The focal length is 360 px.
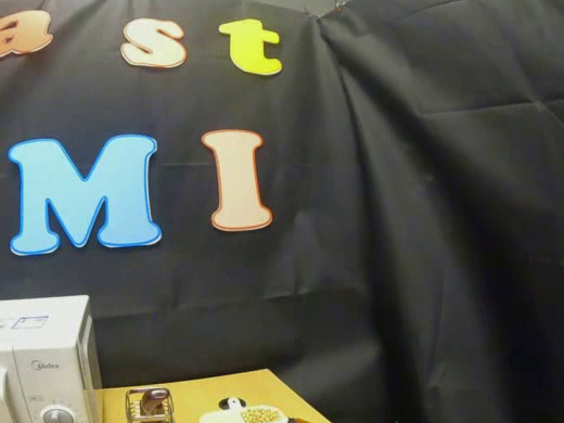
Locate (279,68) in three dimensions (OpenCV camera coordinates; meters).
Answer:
(0.019, -0.518, 1.030)

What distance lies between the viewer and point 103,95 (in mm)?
757

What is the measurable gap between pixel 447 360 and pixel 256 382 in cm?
45.7

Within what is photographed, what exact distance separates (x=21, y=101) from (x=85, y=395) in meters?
0.785

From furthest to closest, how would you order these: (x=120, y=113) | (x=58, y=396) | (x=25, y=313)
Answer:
(x=120, y=113) > (x=25, y=313) > (x=58, y=396)

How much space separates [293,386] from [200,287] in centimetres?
37.3

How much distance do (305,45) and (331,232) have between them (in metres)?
0.749

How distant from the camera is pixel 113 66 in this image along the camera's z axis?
786 millimetres

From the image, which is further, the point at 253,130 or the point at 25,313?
the point at 253,130

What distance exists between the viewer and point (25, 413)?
0.834ft

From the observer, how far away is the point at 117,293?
676 millimetres

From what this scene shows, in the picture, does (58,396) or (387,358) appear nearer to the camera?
(58,396)

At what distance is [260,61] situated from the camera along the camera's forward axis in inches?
39.57

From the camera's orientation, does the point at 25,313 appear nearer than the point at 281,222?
Yes

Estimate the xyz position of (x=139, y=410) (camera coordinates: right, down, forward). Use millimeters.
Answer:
(-193, 319, 385)

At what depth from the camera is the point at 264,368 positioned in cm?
79.0

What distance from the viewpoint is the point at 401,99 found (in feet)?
2.879

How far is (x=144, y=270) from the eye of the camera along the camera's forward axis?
2.356ft

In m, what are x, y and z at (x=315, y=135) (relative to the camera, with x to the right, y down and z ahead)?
(0.104, -0.255, 1.002)

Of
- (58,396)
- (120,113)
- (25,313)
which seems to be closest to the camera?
(58,396)

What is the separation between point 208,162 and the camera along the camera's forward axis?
852mm

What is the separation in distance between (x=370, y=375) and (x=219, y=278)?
494mm

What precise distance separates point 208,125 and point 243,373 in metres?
0.716
